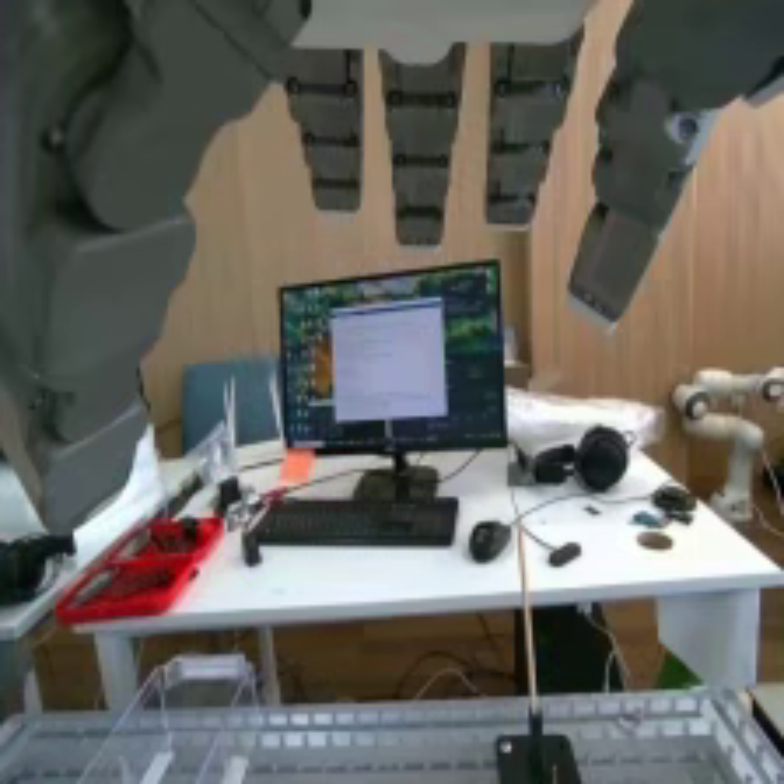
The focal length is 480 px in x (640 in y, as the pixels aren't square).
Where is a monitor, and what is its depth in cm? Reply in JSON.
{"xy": [397, 362], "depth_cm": 113.0}
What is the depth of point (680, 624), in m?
0.817
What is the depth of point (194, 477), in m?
1.441
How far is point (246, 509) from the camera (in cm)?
114.9
